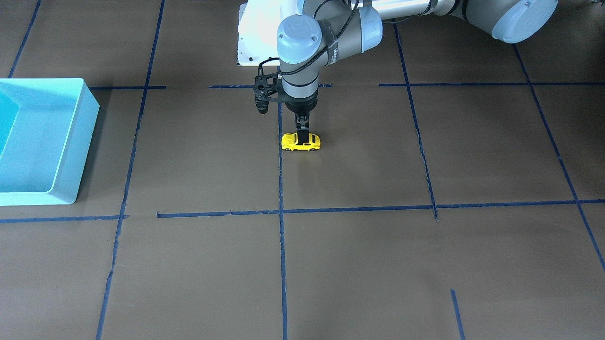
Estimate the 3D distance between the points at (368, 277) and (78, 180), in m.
0.77
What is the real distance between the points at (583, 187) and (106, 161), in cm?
130.4
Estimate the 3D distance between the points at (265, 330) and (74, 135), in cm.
66.3
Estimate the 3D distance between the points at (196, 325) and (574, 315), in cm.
87.2
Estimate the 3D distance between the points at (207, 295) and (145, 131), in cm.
48.4
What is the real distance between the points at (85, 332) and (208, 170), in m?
0.45
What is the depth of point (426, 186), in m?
0.88
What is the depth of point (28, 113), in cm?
91.6
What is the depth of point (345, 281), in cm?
77.3
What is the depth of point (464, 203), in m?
0.87
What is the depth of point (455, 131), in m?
0.96
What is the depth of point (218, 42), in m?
1.06
